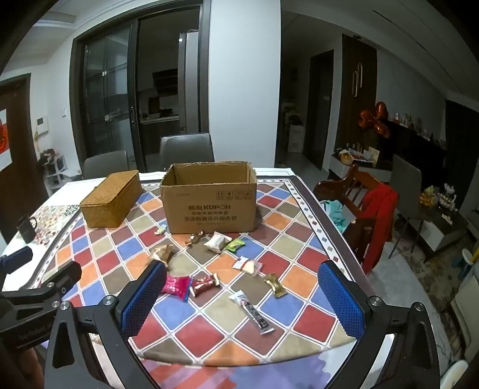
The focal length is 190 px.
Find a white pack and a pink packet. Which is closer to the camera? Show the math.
White pack: at (217, 242), depth: about 43.1 cm
Pink packet: at (176, 285), depth: about 32.5 cm
Depths: 32.5 < 43.1
Answer: pink packet
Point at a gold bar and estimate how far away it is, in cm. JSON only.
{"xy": [276, 283], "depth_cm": 35.0}
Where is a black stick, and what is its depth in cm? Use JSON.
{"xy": [255, 314], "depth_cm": 28.8}
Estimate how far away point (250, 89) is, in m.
1.31
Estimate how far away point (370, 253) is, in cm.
65.6
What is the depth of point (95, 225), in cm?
47.8
